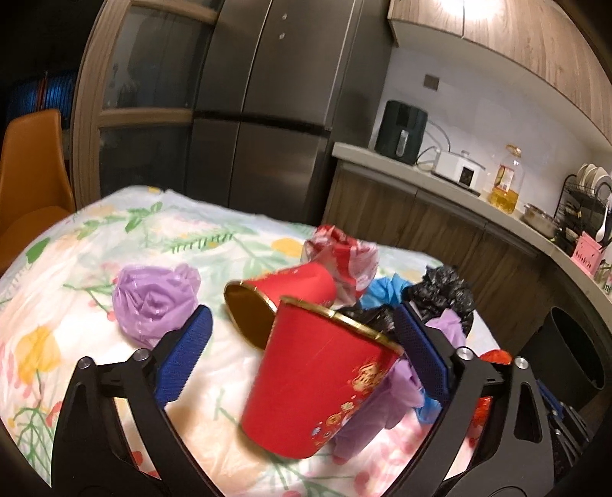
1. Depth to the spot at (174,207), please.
Approx. 36.9 cm.
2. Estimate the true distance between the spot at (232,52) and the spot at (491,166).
Approx. 142.6 cm.
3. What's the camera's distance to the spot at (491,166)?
Approx. 93.4 cm.
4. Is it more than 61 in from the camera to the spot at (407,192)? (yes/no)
No.
